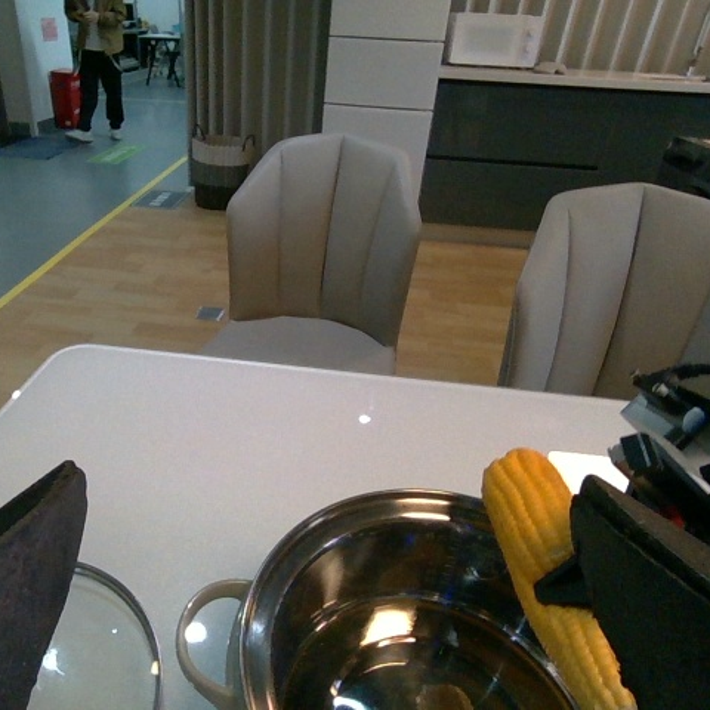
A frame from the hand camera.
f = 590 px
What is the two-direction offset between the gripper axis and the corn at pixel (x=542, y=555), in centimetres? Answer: right: 12.7 cm, then down: 16.2 cm
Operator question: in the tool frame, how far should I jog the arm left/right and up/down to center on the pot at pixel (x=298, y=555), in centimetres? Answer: right: 0.7 cm, then down: 21.3 cm
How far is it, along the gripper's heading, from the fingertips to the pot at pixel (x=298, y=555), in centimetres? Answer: 17.7 cm
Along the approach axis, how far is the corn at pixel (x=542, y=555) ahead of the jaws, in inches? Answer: 5.1 in
